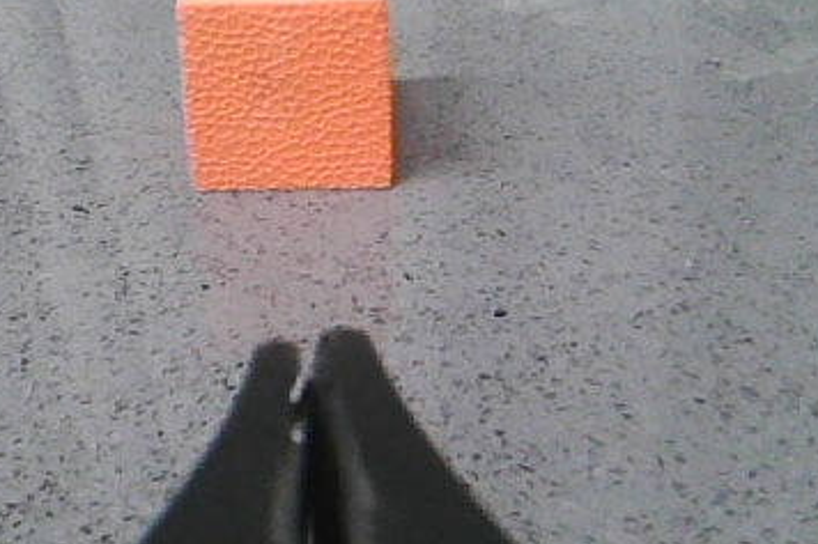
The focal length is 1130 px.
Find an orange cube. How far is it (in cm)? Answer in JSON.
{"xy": [281, 14], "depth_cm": 30.8}
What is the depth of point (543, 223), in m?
0.310
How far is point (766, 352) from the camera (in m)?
0.257
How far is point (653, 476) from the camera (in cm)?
22.3
